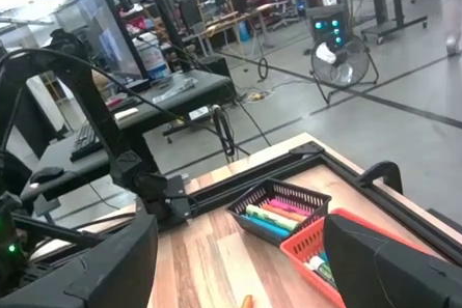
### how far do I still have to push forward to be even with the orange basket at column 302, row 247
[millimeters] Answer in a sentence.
Along where the gripper points, the separation between its tips and the orange basket at column 302, row 247 is 314 millimeters.

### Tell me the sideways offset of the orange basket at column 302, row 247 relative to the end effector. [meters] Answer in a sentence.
Lining my fingers up with the orange basket at column 302, row 247 takes a sideways move of 0.12 meters right.

